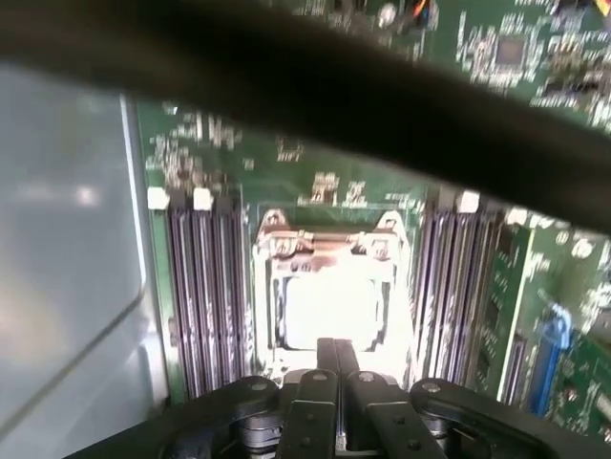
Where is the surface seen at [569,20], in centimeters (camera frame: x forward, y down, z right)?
(15.1, -8.6, 10.7)

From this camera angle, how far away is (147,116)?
17.0 centimetres

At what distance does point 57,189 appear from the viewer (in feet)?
0.412

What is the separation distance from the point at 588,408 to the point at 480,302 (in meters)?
0.062

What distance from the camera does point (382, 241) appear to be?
0.580 ft

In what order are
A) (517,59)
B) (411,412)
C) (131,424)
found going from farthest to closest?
(131,424)
(517,59)
(411,412)

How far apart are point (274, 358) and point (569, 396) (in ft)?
0.476

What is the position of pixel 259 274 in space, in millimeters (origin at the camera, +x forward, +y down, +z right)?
(189, 20, -24)

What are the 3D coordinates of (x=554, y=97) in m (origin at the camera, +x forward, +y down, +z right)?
(0.160, -0.059, 0.106)

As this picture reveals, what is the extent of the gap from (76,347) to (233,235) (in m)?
0.079

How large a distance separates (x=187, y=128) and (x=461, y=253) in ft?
0.462

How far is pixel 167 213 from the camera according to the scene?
17.2 centimetres

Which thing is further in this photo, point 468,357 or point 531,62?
point 468,357

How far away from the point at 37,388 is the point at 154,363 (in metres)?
0.090

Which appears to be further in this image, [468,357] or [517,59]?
[468,357]

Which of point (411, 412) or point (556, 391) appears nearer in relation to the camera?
point (411, 412)

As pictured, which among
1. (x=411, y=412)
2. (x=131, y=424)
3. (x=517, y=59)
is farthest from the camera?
(x=131, y=424)

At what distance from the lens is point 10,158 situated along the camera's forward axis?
0.105 metres

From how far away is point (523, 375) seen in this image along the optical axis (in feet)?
0.663

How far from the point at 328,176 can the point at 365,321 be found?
0.249 ft

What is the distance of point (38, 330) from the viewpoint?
0.119m

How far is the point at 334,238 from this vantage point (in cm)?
17.9

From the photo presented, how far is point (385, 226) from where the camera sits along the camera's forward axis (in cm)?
17.9
